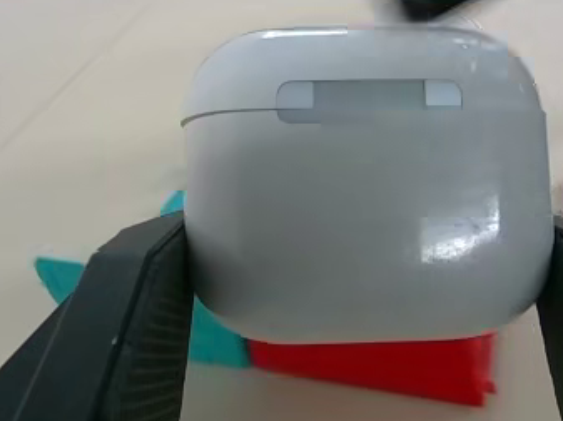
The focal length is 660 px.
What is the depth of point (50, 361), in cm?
6.4
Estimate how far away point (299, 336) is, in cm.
9.2
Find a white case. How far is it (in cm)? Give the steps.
Location: (363, 199)
Opposite edges: (186, 190), (547, 178)
Apparent span = √((547 − 186)² + (190 − 178)²) = 361 px
Physical span ≈ 5.0 cm
Distance = focal length × physical span / apparent span = 660 × 5.0 / 361 = 9.1 cm
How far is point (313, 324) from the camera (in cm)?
9.1
